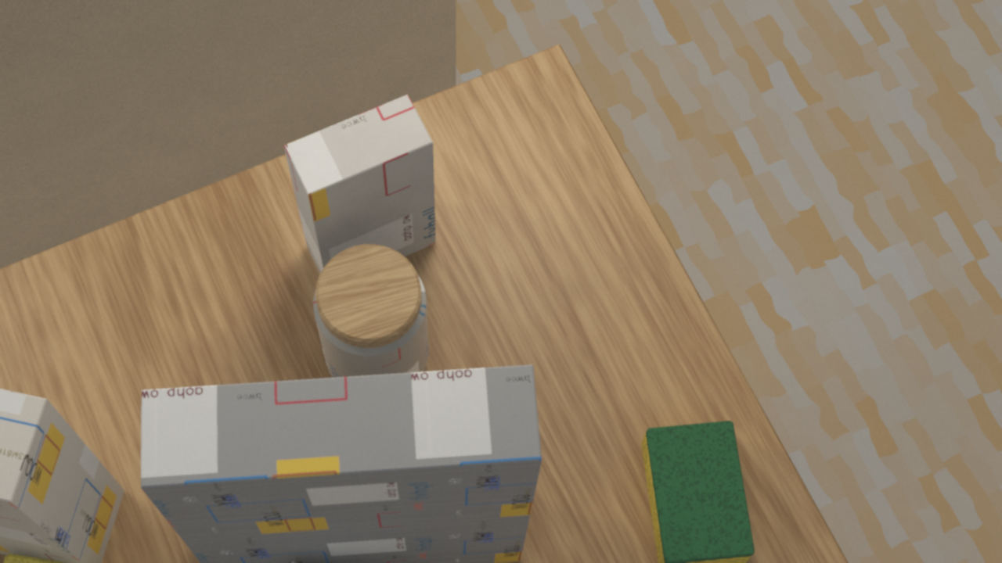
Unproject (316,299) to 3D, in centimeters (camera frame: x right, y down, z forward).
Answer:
(-11.8, 1.2, 96.4)

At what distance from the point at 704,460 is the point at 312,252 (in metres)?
0.314

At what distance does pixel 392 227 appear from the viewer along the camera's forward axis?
1.049m

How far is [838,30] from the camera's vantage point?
6.239 feet

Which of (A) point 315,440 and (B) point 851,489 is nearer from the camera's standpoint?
(A) point 315,440

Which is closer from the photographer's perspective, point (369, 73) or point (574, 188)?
point (574, 188)

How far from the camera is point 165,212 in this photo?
3.660 feet

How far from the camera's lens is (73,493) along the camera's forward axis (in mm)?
923

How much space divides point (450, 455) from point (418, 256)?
0.350m

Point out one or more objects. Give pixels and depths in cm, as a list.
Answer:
- sponge [697,493]: 101.6 cm

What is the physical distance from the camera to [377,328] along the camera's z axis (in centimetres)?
95.6

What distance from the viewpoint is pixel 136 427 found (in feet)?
3.461

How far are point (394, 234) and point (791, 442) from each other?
0.784 meters

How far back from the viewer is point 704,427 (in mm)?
1033

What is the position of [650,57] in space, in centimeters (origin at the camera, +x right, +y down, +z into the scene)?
(18.5, -27.9, 187.9)

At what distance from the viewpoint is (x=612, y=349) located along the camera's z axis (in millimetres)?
1087

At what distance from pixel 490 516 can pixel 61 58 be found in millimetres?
625

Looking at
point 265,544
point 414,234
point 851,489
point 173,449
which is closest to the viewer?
point 173,449
